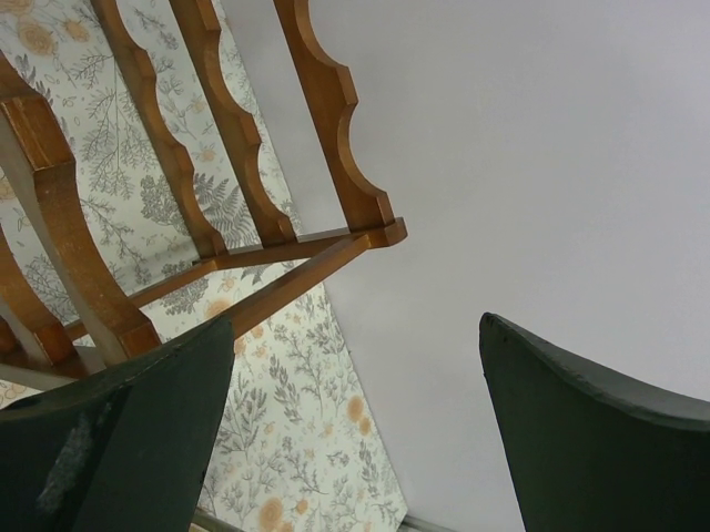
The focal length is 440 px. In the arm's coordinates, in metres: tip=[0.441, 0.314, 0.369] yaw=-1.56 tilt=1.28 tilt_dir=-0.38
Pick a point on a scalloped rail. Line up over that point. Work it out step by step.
Scalloped rail: pixel (195, 16)
Going straight down, the gripper lands at: (27, 350)
Gap right in the picture ≈ 0.038 m
Gap up in the picture ≈ 0.269 m
Picture right, in the arm's axes = (cos(yaw), sin(yaw)) = (cos(-1.56), sin(-1.56)) = (0.011, -1.000)
Picture up, in the arm's axes = (-sin(yaw), cos(yaw)) = (1.000, 0.011)
Move = gap right × picture right + gap up × picture up = 0.038 × (0.011, -1.000) + 0.269 × (1.000, 0.011) = (0.269, -0.035) m
Goal = tip + move = (0.441, 0.314) + (0.269, -0.035) = (0.710, 0.279) m
Distance to move = √(0.269² + (-0.035)²) = 0.271 m
Lined up already (within 0.02 m)? 0.271 ≥ 0.02, so no
